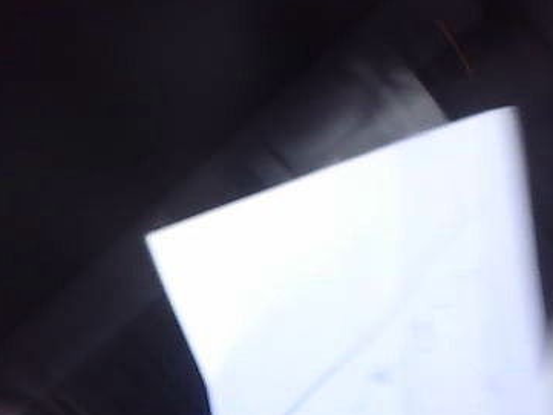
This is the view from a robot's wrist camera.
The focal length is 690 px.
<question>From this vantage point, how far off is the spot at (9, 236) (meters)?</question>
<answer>0.359 m</answer>
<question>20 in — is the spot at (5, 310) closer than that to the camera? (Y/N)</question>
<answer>Y</answer>
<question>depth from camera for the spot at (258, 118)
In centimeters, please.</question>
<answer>45.0 cm</answer>
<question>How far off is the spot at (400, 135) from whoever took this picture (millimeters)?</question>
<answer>630 mm</answer>
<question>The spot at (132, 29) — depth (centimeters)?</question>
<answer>34.9 cm</answer>
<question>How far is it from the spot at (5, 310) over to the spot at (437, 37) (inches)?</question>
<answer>17.7 in</answer>
